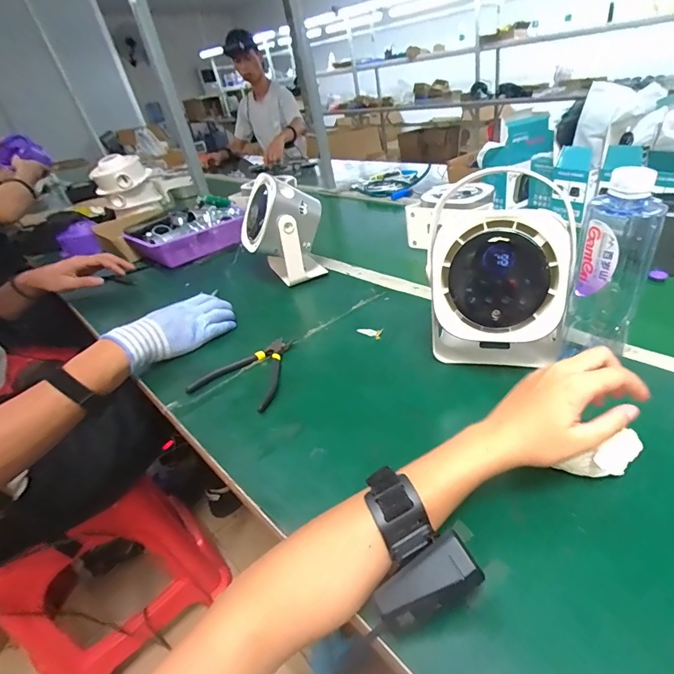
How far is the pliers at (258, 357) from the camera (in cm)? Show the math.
Opposite edges: (189, 385), (269, 406)
Actual span across the view: about 11.1 cm
Span in pixels = sqrt((269 - 189)^2 + (406 - 385)^2) = 83 px
Focal length: about 390 px
Depth = focal length * actual span / span in pixels = 390 * 11.1 / 83 = 52.2 cm
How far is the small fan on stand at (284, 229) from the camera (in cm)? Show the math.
Opposite edges: (285, 179), (285, 284)
Actual span across the view: about 20.3 cm
Span in pixels = 284 - 179 = 105 px
Depth = focal length * actual span / span in pixels = 390 * 20.3 / 105 = 75.4 cm
